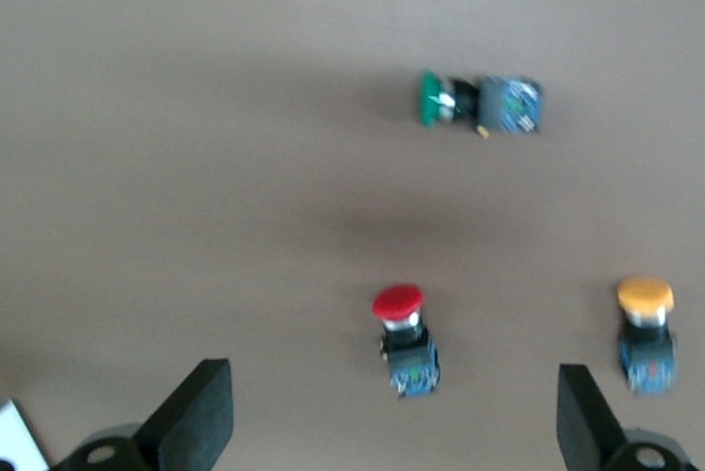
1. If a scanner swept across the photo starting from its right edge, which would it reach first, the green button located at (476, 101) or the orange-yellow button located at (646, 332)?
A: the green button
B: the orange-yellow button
B
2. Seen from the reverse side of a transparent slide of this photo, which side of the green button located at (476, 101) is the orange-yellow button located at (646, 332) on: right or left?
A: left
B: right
A
